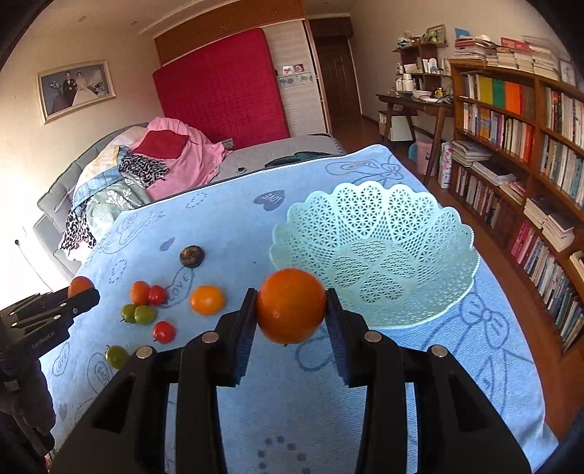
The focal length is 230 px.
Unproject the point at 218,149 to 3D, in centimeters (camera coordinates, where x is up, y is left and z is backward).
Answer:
(90.3, 71.0, -205.8)

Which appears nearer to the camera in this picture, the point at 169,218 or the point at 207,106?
the point at 169,218

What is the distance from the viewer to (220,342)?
0.07 meters

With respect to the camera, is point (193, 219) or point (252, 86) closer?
point (193, 219)

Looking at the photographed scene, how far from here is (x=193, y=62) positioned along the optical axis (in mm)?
2238

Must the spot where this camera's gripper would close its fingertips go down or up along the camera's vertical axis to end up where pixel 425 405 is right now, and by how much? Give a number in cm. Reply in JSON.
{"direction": "down", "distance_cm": 1.7}

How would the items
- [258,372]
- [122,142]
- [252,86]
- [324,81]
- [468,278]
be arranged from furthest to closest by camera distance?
[324,81] > [252,86] > [122,142] > [258,372] > [468,278]

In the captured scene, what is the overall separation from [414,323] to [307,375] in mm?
103

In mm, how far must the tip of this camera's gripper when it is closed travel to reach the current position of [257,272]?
166

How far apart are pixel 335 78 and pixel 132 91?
4283 mm

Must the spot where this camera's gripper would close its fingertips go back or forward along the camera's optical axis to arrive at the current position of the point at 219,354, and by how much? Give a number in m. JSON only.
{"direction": "back", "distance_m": 0.059}

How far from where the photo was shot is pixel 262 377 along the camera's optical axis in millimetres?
182

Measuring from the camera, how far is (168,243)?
0.39 metres

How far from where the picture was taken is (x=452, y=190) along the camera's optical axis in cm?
151.3

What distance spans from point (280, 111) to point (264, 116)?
0.760 ft

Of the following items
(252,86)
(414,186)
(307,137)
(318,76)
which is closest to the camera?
(414,186)

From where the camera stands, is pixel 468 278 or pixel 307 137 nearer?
pixel 468 278

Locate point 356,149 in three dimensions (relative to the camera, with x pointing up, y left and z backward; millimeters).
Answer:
(1176, -875, -2692)

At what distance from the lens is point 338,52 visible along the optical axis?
381.0 cm

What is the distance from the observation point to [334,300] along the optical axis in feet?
0.34

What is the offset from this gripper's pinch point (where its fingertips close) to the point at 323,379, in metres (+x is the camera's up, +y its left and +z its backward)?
(-0.086, -0.028, -0.038)

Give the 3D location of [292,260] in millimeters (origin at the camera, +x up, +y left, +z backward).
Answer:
(-21, -3, -228)

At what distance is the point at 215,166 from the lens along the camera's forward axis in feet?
6.26

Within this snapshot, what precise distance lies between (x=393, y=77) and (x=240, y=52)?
217.7cm

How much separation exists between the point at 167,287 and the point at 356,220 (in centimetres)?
29.4

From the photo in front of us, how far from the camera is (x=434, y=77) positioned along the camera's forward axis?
1.37m

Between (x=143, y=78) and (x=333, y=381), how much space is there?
3.79 meters
